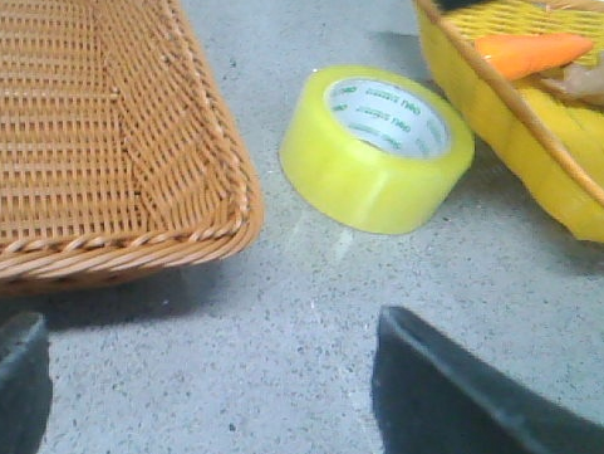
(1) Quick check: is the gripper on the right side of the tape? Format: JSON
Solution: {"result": false}
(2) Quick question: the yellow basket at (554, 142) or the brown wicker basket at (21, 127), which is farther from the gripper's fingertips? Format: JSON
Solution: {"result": "yellow basket"}
